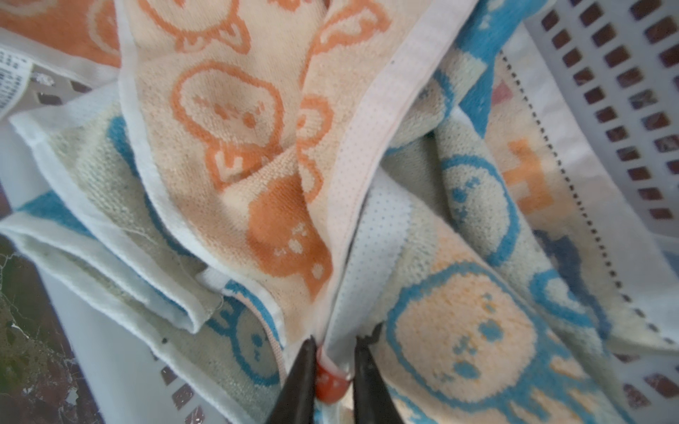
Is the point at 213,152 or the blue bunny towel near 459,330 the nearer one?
the blue bunny towel near 459,330
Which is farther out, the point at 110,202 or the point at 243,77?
the point at 243,77
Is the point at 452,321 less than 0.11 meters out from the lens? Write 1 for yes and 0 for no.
1
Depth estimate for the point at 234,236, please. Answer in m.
0.103 meters
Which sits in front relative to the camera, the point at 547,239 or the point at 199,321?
the point at 199,321
